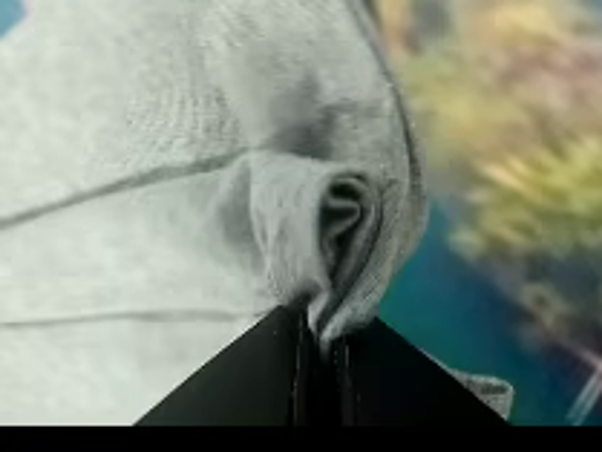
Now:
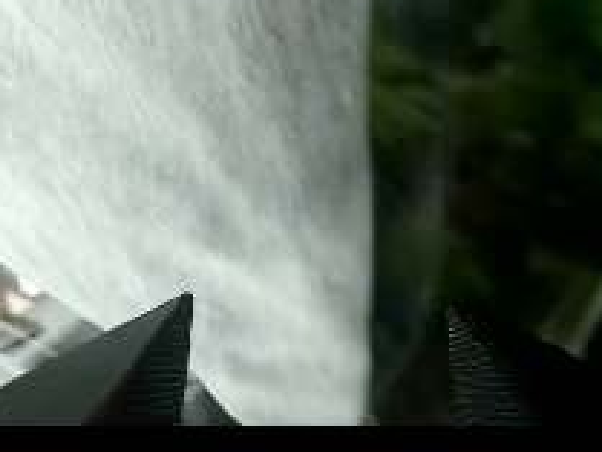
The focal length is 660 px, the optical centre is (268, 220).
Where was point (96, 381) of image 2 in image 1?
on the gripper
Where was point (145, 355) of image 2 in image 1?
on the gripper
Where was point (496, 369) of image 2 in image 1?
on the gripper
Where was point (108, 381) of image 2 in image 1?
on the gripper
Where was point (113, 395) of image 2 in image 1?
on the gripper
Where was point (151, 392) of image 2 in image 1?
on the gripper
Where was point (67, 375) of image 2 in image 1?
on the gripper
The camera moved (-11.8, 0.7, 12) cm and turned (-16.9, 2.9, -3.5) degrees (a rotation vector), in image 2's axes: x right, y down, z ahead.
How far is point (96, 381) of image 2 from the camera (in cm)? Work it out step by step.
Same point in image 1: it moves with the camera, so can't triangulate
Depth by eye: about 11.7 cm
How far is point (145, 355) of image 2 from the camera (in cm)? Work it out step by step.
Same point in image 1: it moves with the camera, so can't triangulate
Depth by eye: about 13.4 cm
